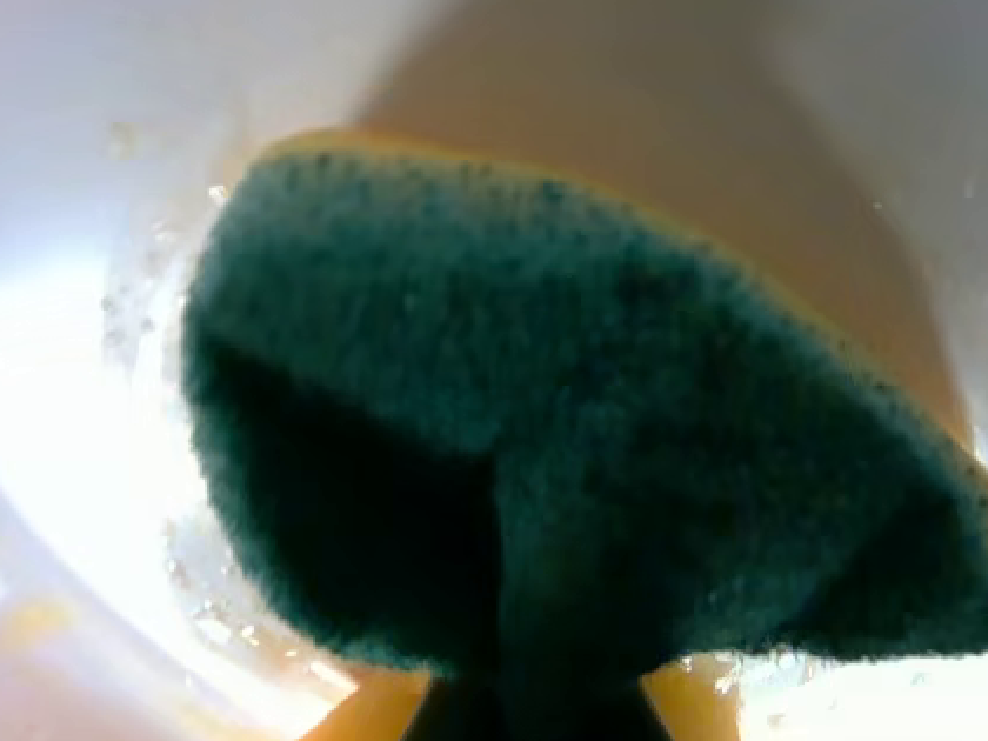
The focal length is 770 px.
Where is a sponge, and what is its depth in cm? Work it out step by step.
Pixel: (572, 474)
Edges: (563, 690), (681, 232)
Apparent size = √((681 - 563)² + (690 - 232)²) = 473 px
Real size ≈ 4.4 cm
Distance = focal length × real size / apparent size = 770 × 4.4 / 473 = 7.2 cm
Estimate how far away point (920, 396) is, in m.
0.08
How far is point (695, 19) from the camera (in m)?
0.06
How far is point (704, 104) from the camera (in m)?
0.06
